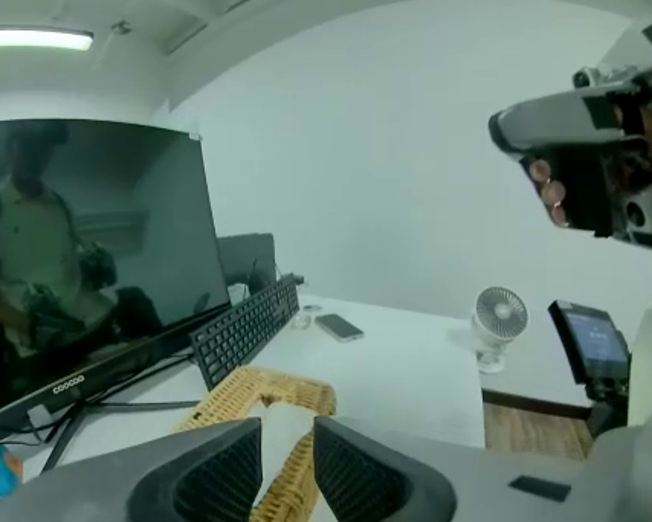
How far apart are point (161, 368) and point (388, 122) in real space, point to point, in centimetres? 156.6 cm
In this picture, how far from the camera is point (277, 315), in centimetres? 56.0 cm
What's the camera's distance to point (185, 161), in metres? 0.354 m
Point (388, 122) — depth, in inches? 51.3 in
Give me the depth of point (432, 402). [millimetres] 324 mm
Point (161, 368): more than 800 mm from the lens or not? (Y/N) N
